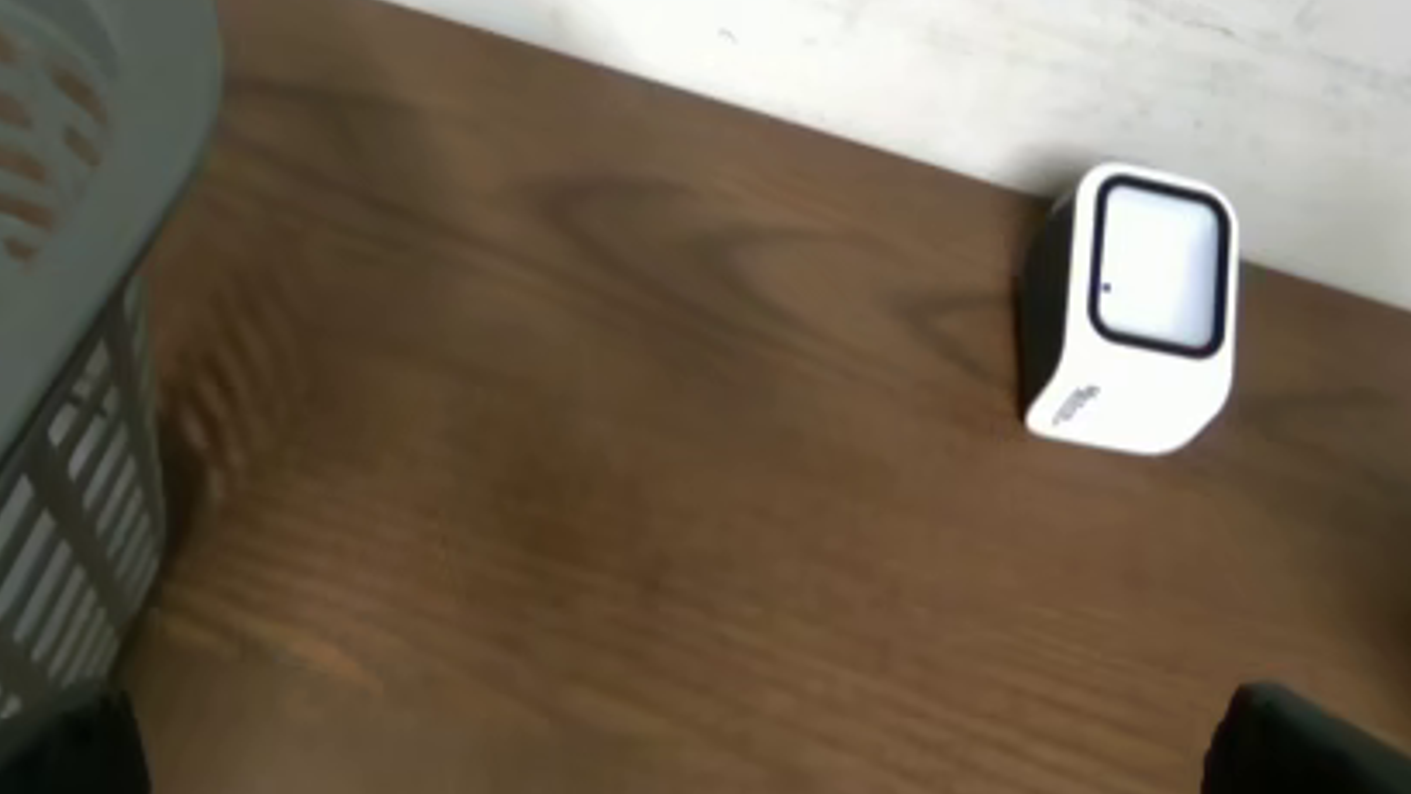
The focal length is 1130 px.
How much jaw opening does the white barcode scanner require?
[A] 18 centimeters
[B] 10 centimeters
[B] 10 centimeters
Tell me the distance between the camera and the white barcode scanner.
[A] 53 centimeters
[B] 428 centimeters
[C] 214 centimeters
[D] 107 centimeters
[A] 53 centimeters
